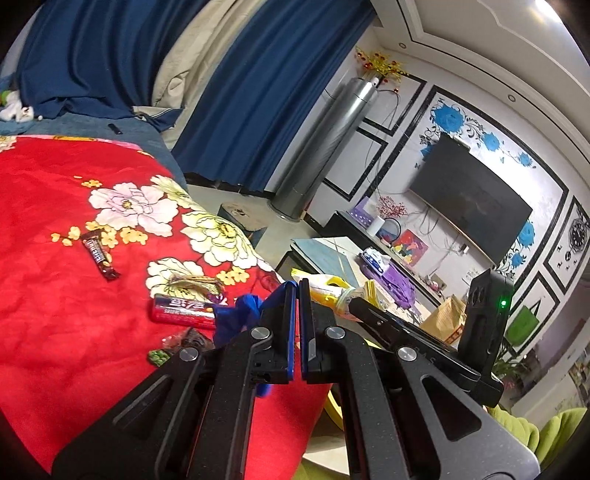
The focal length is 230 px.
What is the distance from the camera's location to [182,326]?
0.702 feet

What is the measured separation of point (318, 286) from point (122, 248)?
266 millimetres

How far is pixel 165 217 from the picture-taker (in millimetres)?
352

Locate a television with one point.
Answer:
(468, 199)

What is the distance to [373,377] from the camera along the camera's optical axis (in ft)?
0.179

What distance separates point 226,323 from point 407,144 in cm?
257.3

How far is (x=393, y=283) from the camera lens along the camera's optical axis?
1112 millimetres

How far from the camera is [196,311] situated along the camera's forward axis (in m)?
0.222

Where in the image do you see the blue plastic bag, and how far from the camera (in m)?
(236, 317), 0.120 m

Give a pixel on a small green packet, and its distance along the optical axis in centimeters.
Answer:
(159, 356), 15.5 centimeters

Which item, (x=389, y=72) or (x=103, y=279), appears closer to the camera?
(x=103, y=279)

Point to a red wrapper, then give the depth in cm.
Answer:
(183, 312), 21.2 cm

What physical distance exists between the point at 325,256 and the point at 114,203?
891mm

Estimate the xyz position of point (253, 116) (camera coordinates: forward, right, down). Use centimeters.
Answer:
(180.5, -37.3, -105.6)

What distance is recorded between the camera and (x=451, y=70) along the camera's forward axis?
166.4 centimetres

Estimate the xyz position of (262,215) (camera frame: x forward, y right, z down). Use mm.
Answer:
(2244, -321, -195)

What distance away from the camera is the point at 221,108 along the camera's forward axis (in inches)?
61.20

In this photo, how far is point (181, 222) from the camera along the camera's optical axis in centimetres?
36.6

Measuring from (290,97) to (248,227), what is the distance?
1.425 metres

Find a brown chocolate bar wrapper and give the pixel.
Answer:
(99,254)

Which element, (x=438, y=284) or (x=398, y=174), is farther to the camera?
(x=398, y=174)

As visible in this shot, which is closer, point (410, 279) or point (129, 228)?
point (129, 228)
